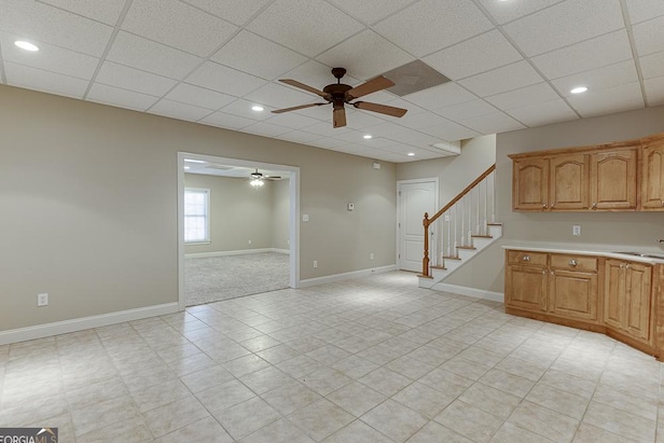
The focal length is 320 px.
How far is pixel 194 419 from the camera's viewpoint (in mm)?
2166

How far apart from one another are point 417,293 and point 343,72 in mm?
4078

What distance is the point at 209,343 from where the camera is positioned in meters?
3.45

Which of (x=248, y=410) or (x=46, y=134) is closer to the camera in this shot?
(x=248, y=410)

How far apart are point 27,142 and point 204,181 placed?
22.2 ft

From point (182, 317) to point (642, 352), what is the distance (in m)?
5.31

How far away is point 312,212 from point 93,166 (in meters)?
3.48

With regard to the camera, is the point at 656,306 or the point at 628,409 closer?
the point at 628,409

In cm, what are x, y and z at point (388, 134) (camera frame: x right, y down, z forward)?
(93, -143, 518)

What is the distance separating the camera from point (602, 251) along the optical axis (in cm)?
396

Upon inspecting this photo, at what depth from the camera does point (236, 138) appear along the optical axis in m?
5.14

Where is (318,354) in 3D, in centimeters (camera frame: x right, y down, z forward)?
(-13, 133, 319)

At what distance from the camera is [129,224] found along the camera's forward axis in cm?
415

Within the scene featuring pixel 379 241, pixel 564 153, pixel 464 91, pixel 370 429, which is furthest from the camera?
pixel 379 241

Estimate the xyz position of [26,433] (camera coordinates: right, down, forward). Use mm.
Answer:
(-1947, 1354, 2046)

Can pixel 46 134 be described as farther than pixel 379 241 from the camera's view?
No

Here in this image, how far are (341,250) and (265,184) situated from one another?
5.93m

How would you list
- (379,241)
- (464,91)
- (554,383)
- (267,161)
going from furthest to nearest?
1. (379,241)
2. (267,161)
3. (464,91)
4. (554,383)

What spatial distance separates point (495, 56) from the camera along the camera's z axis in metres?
2.67

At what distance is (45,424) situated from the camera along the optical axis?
2128 mm

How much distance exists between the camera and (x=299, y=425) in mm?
2112

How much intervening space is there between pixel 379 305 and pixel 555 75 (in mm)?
3568

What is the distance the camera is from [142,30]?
2.36 m
